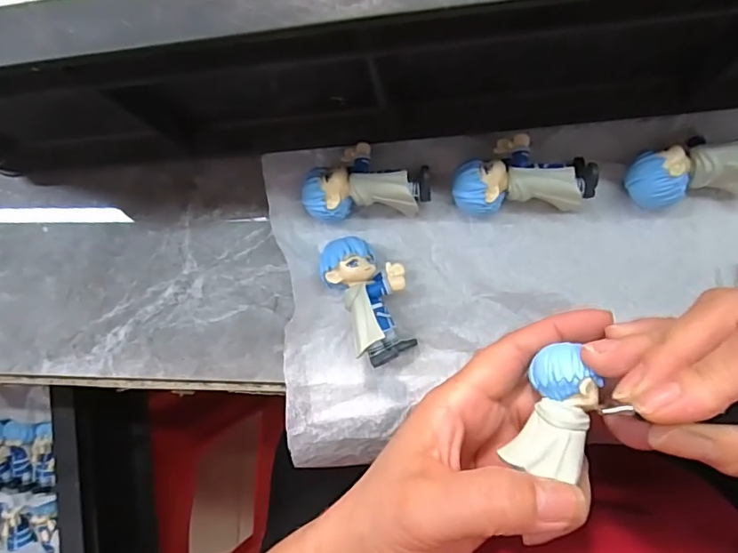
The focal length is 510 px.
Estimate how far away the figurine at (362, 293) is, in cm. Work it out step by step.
Opposite edges: (341, 237), (396, 357)
Actual size ≈ 6.2 cm
Size in the image = √((396 − 341)² + (357 − 237)²) = 132 px
Distance from the camera = focal length × actual size / size in the image = 510 × 6.2 / 132 = 24.0 cm
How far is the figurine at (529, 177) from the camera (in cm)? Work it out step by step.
Opposite edges: (453, 178), (599, 171)
Actual size ≈ 6.8 cm
Size in the image = √((599 − 453)² + (178 − 171)²) = 146 px
Distance from the camera = focal length × actual size / size in the image = 510 × 6.8 / 146 = 23.8 cm
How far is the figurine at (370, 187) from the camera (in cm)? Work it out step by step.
Opposite edges: (302, 186), (429, 176)
Actual size ≈ 6.1 cm
Size in the image = √((429 − 302)² + (186 − 176)²) = 127 px
Distance from the camera = focal length × actual size / size in the image = 510 × 6.1 / 127 = 24.5 cm
